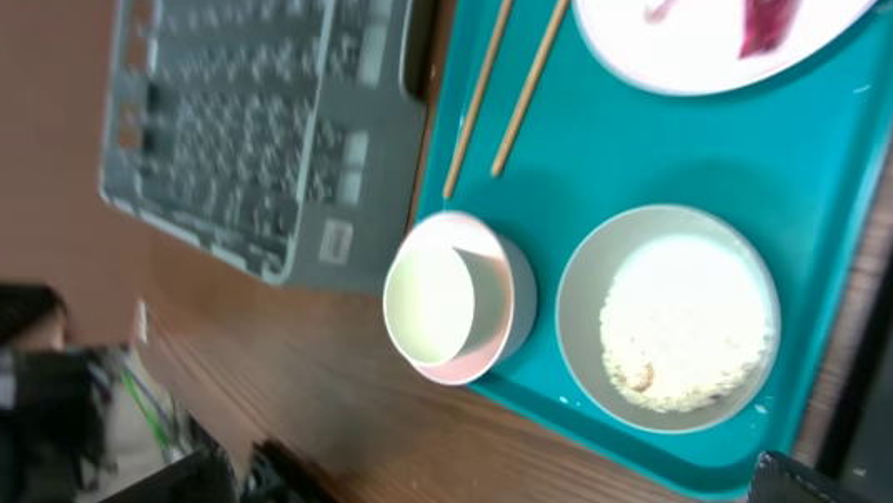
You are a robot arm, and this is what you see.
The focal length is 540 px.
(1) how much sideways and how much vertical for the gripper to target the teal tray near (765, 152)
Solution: 151 mm right, 13 mm up
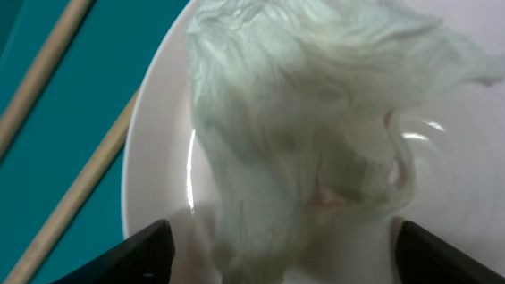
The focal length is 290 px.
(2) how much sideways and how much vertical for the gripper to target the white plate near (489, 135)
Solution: 67 mm right, 31 mm up
